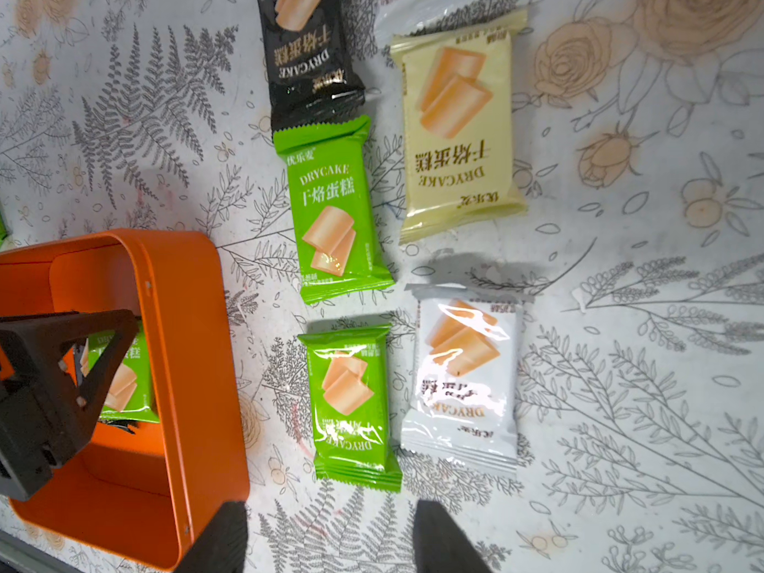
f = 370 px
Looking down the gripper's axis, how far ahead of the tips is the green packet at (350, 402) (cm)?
About 9.1 centimetres

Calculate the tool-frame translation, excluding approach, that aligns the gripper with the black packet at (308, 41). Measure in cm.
1.2 centimetres to the left / 11.5 centimetres up

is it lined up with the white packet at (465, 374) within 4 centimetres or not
No

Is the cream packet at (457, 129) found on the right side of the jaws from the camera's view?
Yes

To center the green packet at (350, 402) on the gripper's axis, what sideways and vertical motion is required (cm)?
0.9 centimetres to the right / 3.9 centimetres down

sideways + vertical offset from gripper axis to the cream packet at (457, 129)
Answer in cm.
5.2 centimetres to the right / 8.2 centimetres up

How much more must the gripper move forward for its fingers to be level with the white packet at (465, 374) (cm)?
About 7.6 centimetres

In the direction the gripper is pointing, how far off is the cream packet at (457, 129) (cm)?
About 10.8 centimetres

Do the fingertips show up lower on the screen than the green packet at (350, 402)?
Yes

